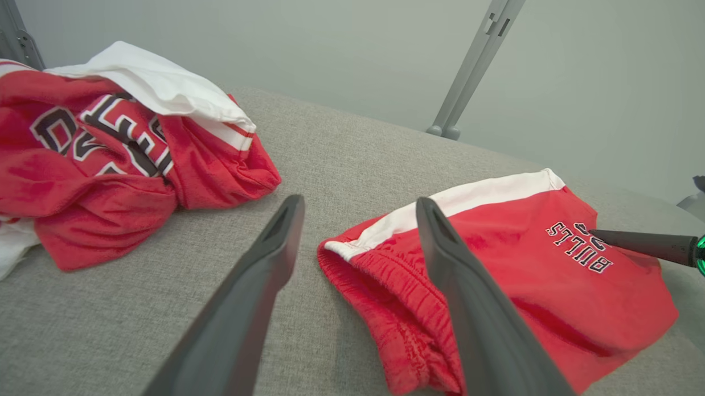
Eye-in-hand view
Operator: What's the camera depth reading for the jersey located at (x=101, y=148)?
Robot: 0.149 meters.
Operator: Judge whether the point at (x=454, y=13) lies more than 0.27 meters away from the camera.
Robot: Yes.
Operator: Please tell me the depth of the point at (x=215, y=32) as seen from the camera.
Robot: 0.541 meters.
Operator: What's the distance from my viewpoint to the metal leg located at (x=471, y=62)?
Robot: 0.582 meters.
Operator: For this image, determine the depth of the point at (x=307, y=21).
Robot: 0.529 meters.
